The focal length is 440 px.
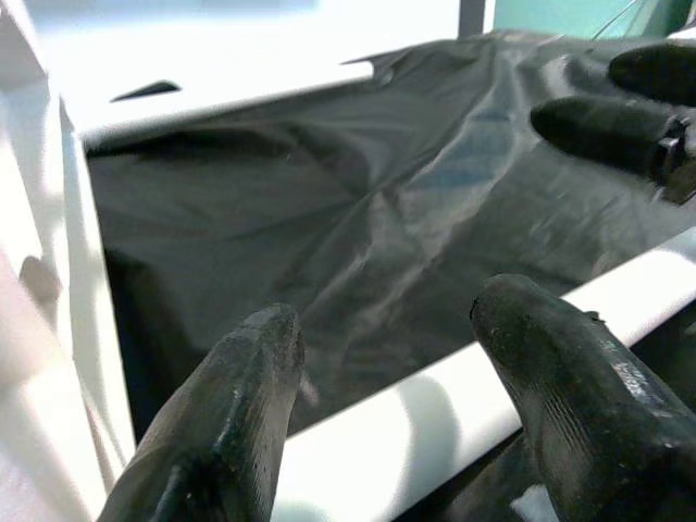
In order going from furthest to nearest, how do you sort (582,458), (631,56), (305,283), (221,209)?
1. (221,209)
2. (305,283)
3. (631,56)
4. (582,458)

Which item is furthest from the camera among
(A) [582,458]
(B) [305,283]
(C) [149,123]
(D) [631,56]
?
(C) [149,123]

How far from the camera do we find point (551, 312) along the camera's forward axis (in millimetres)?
78

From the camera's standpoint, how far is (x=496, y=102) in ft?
1.479

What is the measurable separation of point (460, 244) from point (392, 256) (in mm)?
42

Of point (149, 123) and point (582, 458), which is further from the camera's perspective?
point (149, 123)

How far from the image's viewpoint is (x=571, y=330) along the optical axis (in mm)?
72

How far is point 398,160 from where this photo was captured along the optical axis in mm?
364

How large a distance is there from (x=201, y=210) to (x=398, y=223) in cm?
14.4

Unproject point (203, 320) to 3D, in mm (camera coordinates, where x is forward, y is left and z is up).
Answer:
(216, 73, -30)

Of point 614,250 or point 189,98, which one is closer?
point 614,250

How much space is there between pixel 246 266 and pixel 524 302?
19.4 centimetres

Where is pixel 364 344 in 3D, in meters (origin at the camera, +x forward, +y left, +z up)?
(0.199, -0.005, -0.038)

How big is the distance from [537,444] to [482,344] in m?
0.029

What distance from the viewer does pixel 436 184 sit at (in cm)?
32.4

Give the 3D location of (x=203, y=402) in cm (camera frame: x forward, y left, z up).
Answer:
(6.3, 2.1, -2.1)

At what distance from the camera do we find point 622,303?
0.189 meters

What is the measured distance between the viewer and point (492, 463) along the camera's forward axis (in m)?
0.144

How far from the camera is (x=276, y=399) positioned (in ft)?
0.253

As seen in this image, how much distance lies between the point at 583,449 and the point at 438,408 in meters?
0.080

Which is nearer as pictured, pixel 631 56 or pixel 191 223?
pixel 631 56

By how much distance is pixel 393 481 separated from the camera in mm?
125
